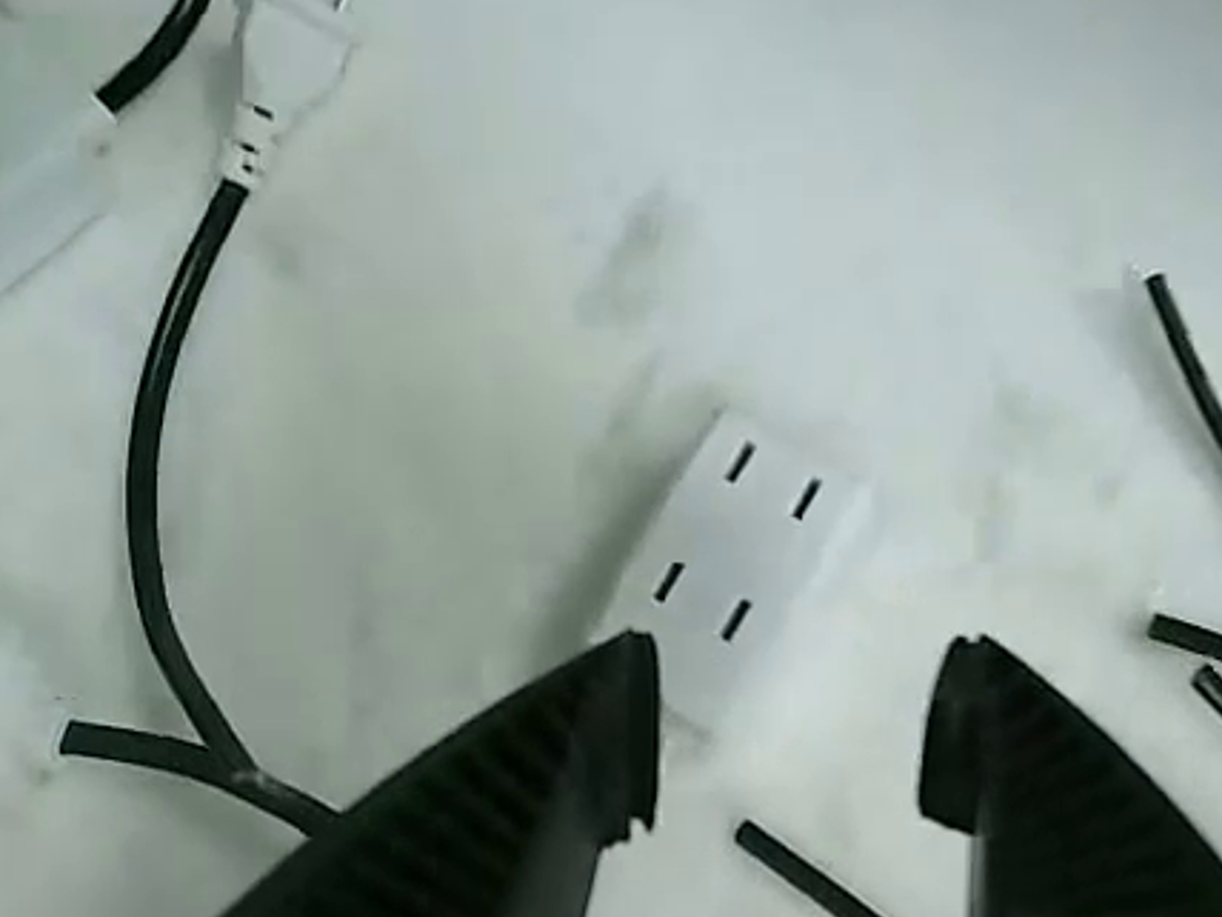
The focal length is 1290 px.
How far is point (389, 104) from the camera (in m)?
0.270
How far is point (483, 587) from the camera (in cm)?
23.1
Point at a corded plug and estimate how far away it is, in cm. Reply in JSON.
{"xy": [295, 38], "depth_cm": 26.1}
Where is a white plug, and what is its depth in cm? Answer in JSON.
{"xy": [758, 518], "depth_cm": 22.3}
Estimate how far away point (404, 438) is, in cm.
24.3
